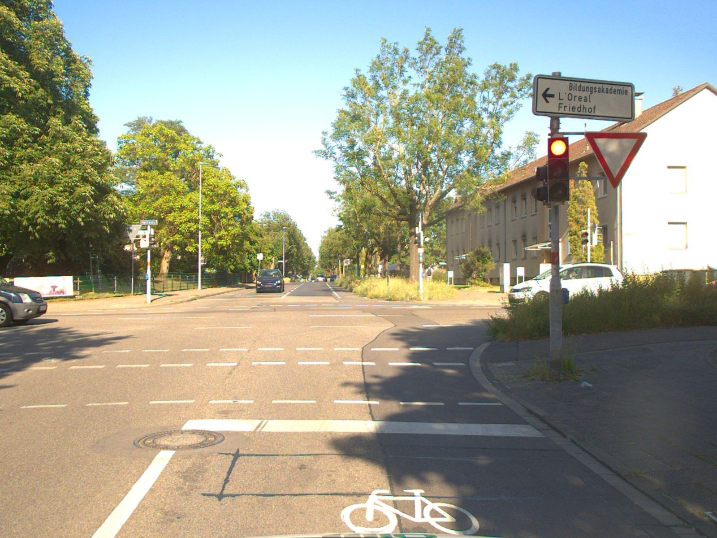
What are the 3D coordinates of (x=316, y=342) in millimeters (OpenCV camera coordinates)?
(-843, 1384, 14341)

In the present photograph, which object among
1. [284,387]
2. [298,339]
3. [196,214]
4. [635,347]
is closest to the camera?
[284,387]

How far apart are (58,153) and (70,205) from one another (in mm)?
2834

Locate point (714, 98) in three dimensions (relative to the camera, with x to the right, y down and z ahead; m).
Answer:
(18.49, -8.44, 38.00)

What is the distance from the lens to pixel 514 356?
11917mm

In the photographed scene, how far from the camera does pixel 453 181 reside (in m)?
36.1

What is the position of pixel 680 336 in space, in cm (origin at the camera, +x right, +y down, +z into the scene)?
(537, 106, 1220)

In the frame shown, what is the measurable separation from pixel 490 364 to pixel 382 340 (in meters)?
3.86

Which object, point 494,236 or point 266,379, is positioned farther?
point 494,236

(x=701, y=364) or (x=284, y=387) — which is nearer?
(x=284, y=387)

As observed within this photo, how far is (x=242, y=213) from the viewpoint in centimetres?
5256

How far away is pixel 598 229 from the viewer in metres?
34.5

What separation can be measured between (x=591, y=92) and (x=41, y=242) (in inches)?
1057

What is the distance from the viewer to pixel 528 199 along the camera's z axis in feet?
166

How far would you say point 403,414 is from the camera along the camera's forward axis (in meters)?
7.42

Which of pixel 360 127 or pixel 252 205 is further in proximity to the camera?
pixel 252 205

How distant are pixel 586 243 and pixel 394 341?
17831mm

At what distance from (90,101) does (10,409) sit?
3014cm

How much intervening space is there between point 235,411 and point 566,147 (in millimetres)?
49815

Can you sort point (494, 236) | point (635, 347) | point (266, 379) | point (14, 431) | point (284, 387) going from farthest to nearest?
1. point (494, 236)
2. point (635, 347)
3. point (266, 379)
4. point (284, 387)
5. point (14, 431)

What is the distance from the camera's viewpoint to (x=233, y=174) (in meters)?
61.0

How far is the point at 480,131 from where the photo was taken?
113 feet

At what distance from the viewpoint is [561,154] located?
50033 mm
